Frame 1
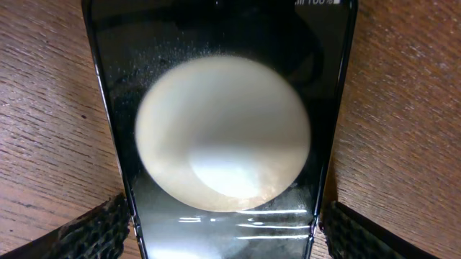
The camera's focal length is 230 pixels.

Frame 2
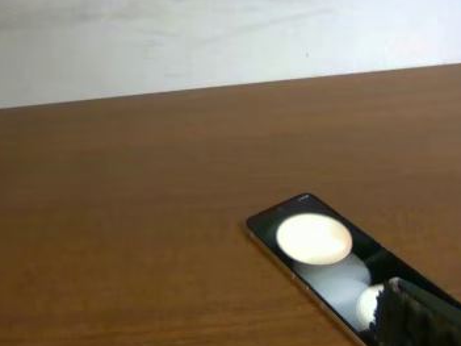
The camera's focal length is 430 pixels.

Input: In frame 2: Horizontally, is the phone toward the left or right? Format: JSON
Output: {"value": "right"}
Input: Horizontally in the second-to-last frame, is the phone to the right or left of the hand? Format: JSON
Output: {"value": "left"}
